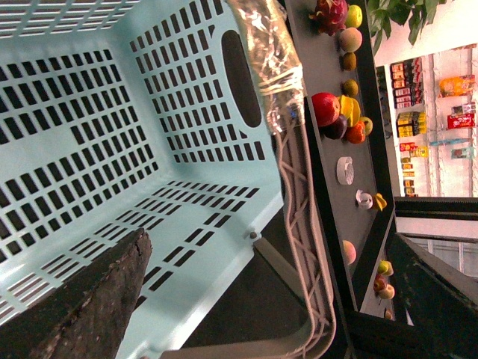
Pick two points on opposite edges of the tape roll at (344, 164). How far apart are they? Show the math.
Physical size ≈ 10.2 cm
Edge pixels: (345, 157), (345, 185)
Size in pixels = 185 - 157 = 28 px
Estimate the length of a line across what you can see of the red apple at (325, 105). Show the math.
Physical size ≈ 9.3 cm
Edge pixels: (323, 92), (330, 124)
Size in pixels = sqrt((330 - 323)^2 + (124 - 92)^2) = 33 px
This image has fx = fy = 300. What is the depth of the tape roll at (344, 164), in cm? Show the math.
Depth = focal length * physical size / size in pixels = 300 * 10.2 / 28 = 109.3 cm
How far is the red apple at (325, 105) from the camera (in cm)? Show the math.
Depth = focal length * physical size / size in pixels = 300 * 9.3 / 33 = 84.5 cm
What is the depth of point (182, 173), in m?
0.434
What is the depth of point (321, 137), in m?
0.974
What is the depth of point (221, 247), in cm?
27.2
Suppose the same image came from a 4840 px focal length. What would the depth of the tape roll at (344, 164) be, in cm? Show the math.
Depth = focal length * physical size / size in pixels = 4840 * 10.2 / 28 = 1763.1 cm
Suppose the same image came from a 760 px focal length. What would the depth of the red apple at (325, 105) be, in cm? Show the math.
Depth = focal length * physical size / size in pixels = 760 * 9.3 / 33 = 214.2 cm
